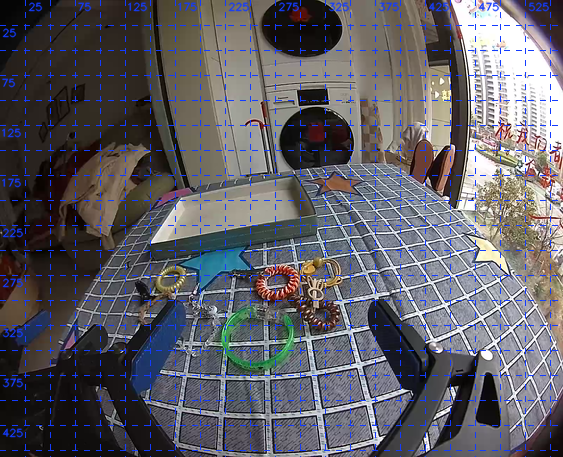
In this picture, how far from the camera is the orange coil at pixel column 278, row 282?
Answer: 0.275 metres.
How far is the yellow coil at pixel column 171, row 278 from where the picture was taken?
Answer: 0.305 metres.
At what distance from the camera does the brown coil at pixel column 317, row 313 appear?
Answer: 0.227 metres.
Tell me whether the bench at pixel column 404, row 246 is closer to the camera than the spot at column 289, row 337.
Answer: No.
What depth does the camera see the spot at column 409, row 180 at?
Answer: 0.487 metres.
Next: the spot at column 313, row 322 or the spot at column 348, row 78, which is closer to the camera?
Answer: The spot at column 313, row 322.
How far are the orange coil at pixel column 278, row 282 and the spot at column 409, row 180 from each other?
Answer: 0.469 metres.
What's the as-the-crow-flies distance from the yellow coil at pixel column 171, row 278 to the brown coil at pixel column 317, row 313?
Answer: 0.223 metres.
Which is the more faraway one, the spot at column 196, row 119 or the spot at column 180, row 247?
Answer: The spot at column 196, row 119.
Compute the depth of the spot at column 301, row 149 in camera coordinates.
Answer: 1.347 metres.
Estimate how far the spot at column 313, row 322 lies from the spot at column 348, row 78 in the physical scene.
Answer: 1.453 metres.
